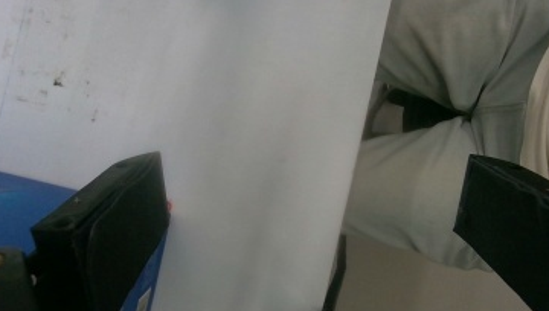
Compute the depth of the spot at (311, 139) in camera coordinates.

I'd estimate 281 mm.

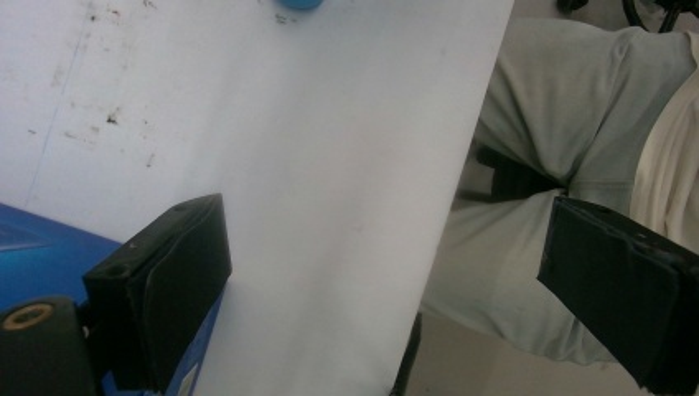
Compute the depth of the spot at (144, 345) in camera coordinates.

I'd estimate 65 mm.

